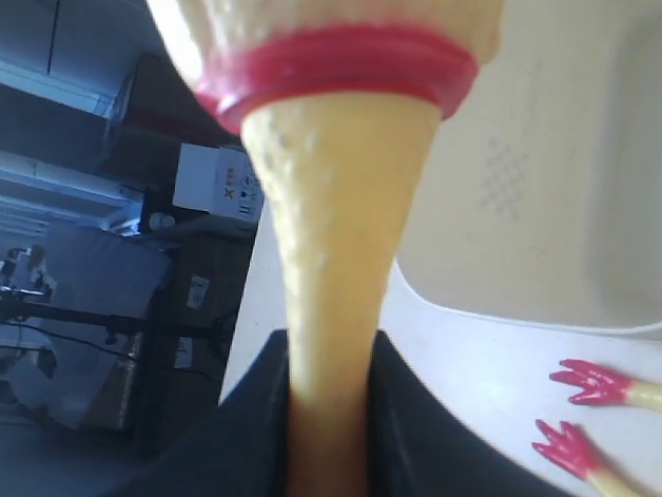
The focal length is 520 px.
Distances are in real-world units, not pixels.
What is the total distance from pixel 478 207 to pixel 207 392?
1480mm

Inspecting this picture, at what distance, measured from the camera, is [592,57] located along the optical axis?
34.7cm

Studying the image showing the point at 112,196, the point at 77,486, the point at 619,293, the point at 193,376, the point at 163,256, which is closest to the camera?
the point at 619,293

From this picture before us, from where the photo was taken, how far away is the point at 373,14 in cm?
7.7

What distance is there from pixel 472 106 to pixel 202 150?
1.231 metres

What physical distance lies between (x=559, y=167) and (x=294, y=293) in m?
0.293

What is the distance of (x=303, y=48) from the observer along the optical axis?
76 millimetres

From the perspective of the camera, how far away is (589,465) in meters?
0.299

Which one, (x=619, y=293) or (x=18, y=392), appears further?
(x=18, y=392)

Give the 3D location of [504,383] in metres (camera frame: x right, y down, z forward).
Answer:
(0.119, 0.092, 0.364)

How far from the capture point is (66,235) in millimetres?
1692

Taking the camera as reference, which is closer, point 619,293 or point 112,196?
point 619,293

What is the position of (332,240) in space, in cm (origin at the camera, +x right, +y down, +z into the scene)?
(0.0, -0.1, 8.5)

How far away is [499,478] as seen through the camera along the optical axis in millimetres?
65

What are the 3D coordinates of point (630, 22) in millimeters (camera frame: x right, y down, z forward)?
(199, -150, 344)

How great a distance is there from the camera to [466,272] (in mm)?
277

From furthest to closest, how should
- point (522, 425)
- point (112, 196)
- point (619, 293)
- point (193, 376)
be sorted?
point (112, 196) → point (193, 376) → point (522, 425) → point (619, 293)

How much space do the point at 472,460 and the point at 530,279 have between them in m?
0.260

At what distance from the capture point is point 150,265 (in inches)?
69.32

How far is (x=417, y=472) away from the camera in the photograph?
0.066 m

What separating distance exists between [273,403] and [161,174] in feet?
6.121

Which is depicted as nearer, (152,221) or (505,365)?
(505,365)

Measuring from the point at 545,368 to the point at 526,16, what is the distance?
0.223 metres
